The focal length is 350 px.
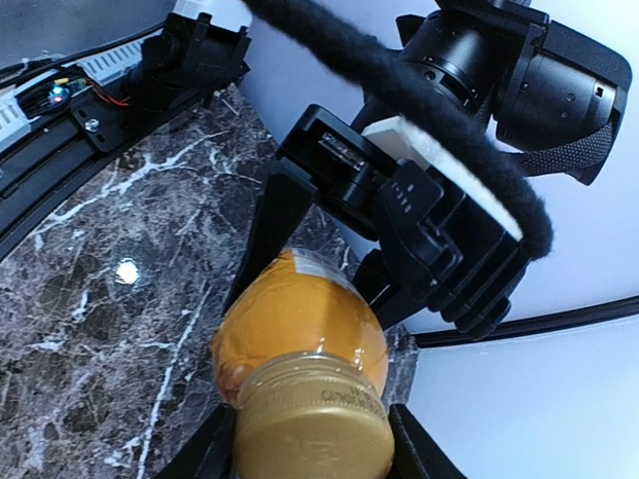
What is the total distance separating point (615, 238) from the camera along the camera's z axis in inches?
19.10

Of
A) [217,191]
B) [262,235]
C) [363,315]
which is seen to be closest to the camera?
[363,315]

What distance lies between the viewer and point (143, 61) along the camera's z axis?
0.950 ft

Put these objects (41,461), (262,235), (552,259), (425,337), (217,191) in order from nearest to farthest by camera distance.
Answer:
(262,235) < (41,461) < (217,191) < (552,259) < (425,337)

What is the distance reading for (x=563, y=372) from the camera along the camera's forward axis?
56.4 cm

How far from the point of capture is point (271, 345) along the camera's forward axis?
99mm

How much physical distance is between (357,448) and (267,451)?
20mm

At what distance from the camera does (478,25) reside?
0.500 ft

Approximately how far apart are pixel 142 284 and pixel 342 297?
282 mm

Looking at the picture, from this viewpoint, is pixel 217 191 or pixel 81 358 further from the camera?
pixel 217 191

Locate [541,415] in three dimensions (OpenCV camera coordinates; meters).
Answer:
(0.430, 0.337, 0.527)

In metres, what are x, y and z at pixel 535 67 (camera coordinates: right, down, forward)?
(0.103, -0.082, 0.132)

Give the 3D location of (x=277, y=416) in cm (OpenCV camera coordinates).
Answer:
(-0.9, 3.8, 6.8)

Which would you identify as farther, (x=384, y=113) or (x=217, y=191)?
(x=217, y=191)

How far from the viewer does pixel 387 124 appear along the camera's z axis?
0.143m

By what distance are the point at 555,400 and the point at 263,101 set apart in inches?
30.58

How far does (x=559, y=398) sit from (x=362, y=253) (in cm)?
50.0

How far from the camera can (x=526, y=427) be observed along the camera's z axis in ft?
1.739

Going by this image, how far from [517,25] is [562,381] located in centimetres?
68.6

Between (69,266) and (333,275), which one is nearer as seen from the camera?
(333,275)

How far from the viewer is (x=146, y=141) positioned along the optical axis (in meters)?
0.361

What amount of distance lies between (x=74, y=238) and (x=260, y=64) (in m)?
0.396

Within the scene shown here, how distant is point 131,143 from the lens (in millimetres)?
345
